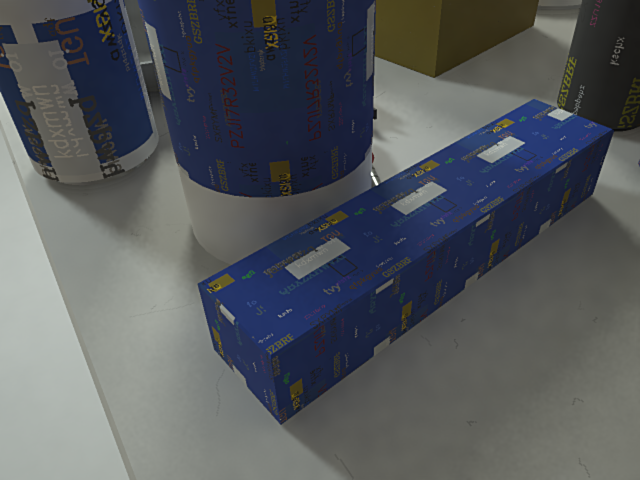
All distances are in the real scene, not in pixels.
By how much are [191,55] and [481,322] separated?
14.5 centimetres

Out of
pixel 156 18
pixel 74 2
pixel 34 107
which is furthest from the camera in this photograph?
pixel 34 107

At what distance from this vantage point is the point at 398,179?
23.4cm

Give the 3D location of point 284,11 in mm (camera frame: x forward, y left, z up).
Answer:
(178, 11, 71)

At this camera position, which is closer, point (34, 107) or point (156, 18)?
point (156, 18)

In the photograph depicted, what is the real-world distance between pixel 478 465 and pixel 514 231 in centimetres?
10.1

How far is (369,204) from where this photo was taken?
222 mm

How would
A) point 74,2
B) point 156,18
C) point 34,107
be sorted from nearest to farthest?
point 156,18 < point 74,2 < point 34,107

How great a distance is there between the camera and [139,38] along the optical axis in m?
0.432

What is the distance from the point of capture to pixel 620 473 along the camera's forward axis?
17.6cm

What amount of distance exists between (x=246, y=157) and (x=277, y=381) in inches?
3.27

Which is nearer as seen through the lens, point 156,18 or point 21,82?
point 156,18

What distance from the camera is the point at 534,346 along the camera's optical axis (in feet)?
0.700

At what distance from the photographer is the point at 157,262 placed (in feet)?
0.843

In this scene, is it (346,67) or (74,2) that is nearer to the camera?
(346,67)

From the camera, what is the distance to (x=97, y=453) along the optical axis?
107.7 cm

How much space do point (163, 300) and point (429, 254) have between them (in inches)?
4.42

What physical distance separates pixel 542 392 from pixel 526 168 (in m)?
0.091

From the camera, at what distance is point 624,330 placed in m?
0.218

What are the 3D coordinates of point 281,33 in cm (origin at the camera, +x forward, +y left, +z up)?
(18.2, 1.2, 6.6)

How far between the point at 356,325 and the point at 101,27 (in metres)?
0.181

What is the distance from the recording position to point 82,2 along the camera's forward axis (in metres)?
0.249

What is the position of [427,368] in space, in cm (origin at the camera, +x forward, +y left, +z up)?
(20.8, -3.9, -4.7)
